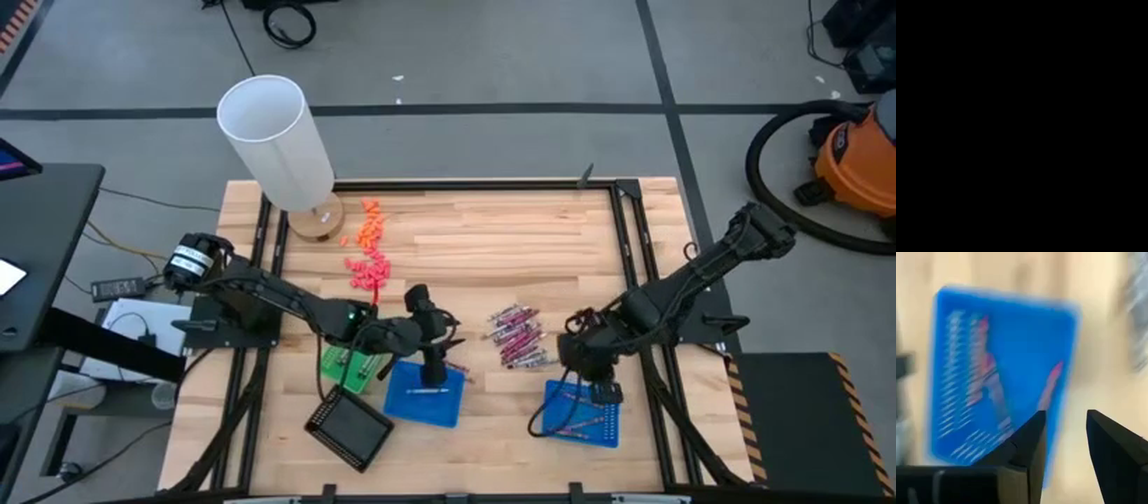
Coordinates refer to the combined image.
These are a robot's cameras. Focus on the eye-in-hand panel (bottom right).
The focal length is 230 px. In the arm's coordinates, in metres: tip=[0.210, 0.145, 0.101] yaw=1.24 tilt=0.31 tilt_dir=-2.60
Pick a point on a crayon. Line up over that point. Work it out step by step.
Crayon: at (1050, 385)
Where the gripper would land: (1088, 380)
Error right in the image: about -0.034 m
Error up in the image: about -0.005 m
Image right, in the arm's axes = (cos(yaw), sin(yaw)) = (cos(1.24), sin(1.24)) = (0.325, 0.946)
Image up, in the arm's axes = (-sin(yaw), cos(yaw)) = (-0.946, 0.325)
Move = error right * image right + error up * image up = -0.034 * (0.325, 0.946) + (-0.005) * (-0.946, 0.325) = (-0.006, -0.034) m
Goal = tip + move = (0.210, 0.145) + (-0.006, -0.034) = (0.204, 0.111) m
Length of the move = sqrt((-0.006)^2 + (-0.034)^2) = 0.035 m
Lined up before moving (within 0.02 m)? 0.035 >= 0.02, so no
